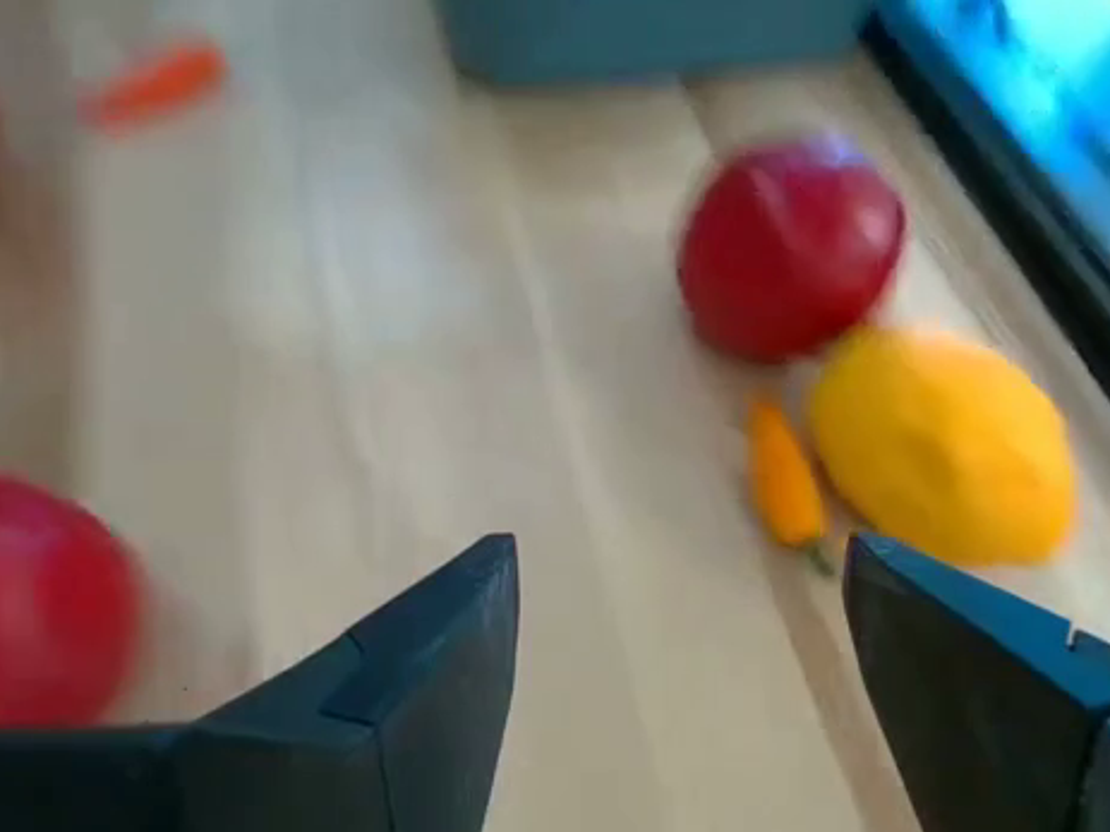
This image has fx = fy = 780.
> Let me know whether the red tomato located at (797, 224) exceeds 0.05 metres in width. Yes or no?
Yes.
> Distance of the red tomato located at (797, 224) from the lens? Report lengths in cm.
21.7 centimetres, roughly.
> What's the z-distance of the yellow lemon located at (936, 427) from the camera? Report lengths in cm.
Maybe 19.4 centimetres.
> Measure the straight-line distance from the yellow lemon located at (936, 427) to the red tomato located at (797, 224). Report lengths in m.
Best guess: 0.068 metres.
